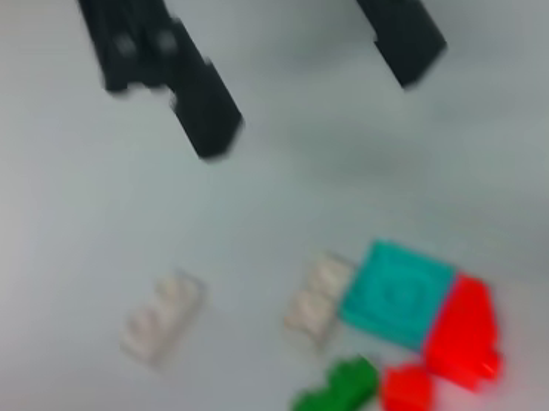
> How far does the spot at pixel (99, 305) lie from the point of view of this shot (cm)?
Approximately 32.9 cm.
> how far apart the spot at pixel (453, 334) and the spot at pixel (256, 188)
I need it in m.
I get 0.100 m.
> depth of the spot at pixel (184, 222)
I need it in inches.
That's 13.6 in.
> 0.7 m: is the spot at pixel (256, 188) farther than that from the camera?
No
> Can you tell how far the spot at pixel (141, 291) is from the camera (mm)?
The depth is 330 mm.
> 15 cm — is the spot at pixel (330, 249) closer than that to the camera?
No
